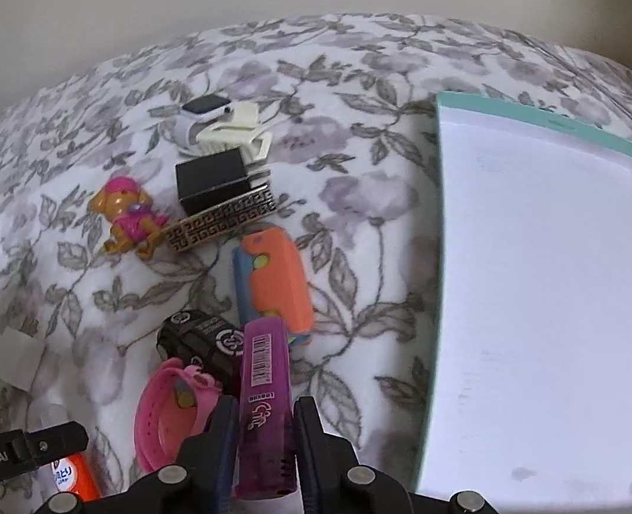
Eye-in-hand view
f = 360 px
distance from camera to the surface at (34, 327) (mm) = 231
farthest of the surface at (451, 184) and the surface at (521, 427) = surface at (451, 184)
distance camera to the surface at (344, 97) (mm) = 312
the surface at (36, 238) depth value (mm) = 287
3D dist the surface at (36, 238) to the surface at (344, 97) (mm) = 331
